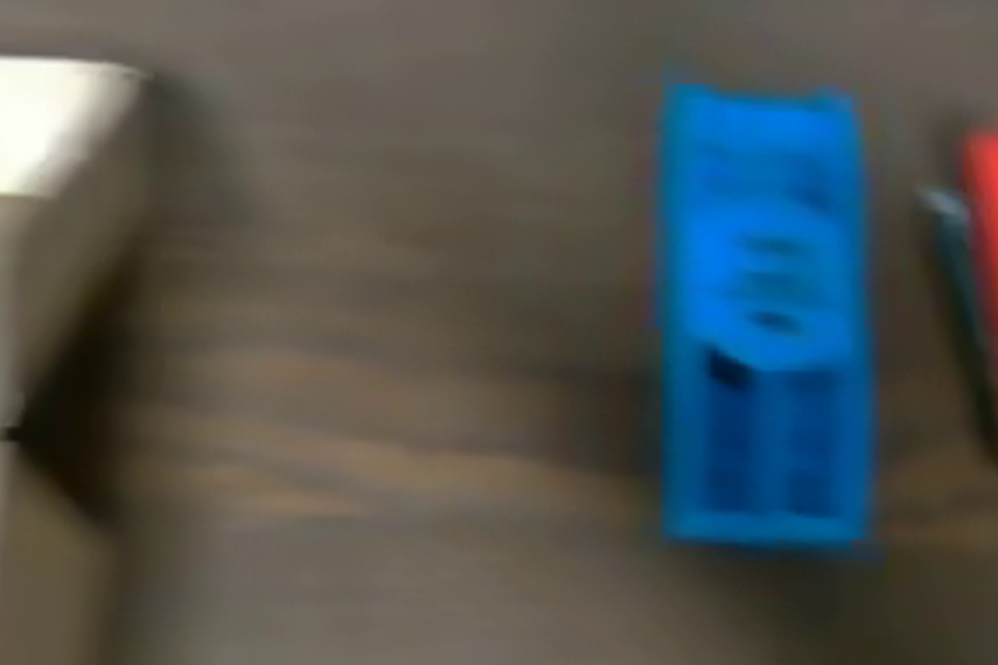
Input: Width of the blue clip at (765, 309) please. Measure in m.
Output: roughly 0.058m
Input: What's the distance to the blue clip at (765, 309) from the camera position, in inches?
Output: roughly 12.8in
